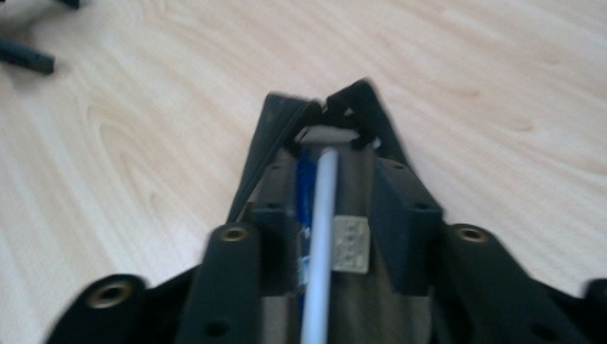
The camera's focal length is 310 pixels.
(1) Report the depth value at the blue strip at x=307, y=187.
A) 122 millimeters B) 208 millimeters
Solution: B
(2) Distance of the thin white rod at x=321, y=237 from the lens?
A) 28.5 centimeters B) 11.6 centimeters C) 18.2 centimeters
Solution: C
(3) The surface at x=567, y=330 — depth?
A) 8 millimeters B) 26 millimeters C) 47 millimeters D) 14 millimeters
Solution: C
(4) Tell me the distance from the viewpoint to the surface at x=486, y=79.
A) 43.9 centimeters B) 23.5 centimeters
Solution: B
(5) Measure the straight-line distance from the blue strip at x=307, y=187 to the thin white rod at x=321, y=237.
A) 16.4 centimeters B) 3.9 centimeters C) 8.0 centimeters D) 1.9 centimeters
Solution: B
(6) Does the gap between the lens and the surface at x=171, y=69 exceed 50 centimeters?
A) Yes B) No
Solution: B
